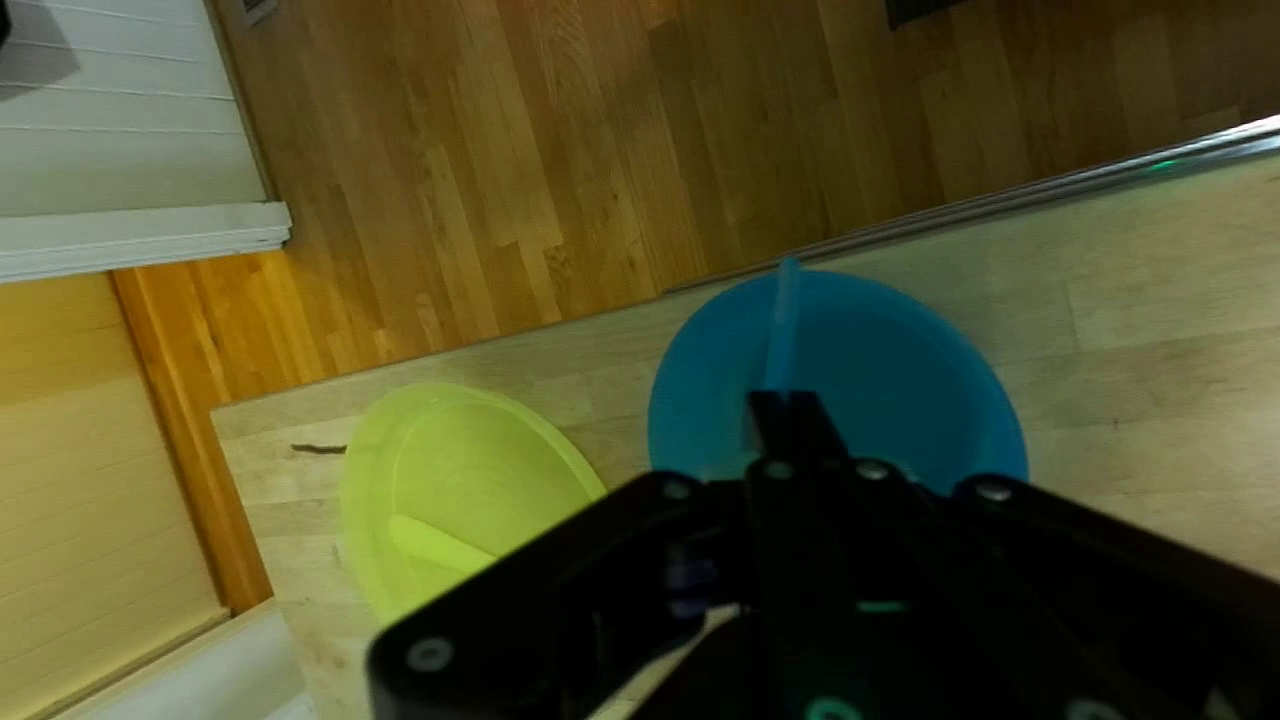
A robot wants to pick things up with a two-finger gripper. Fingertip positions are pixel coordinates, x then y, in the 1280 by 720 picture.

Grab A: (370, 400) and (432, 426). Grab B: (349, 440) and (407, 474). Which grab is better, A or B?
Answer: B

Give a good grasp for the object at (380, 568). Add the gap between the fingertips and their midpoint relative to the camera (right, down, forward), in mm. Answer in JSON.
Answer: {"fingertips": [[375, 379], [425, 447]], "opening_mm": 45, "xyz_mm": [-127, 26, 381]}

